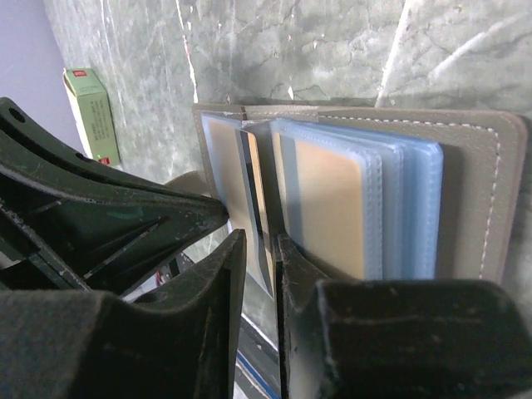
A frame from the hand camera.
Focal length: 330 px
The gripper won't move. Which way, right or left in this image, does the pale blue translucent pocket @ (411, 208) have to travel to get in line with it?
Left
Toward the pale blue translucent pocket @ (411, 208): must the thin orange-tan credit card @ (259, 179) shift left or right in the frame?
Right
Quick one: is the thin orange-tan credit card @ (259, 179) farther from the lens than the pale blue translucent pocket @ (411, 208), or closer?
Farther
